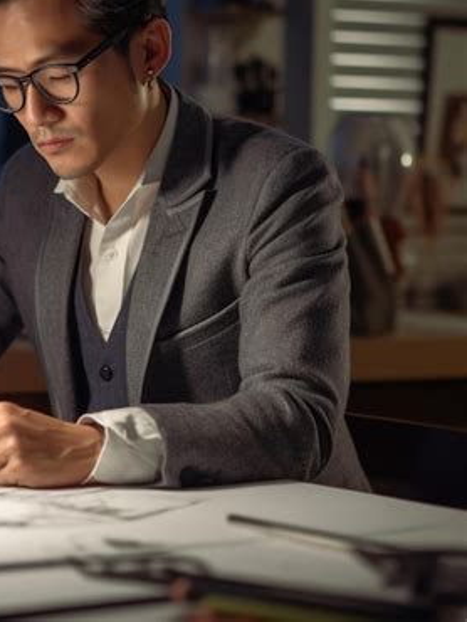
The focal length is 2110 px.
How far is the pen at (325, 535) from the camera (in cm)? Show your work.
Edge pixels: (226, 517), (397, 551)
Actual size across the view ≈ 12.2 cm
Apparent size = sqrt((397 - 226)^2 + (551 - 517)^2) = 174 px
Depth = focal length * actual size / apparent size = 2110 * 12.2 / 174 = 147.9 cm
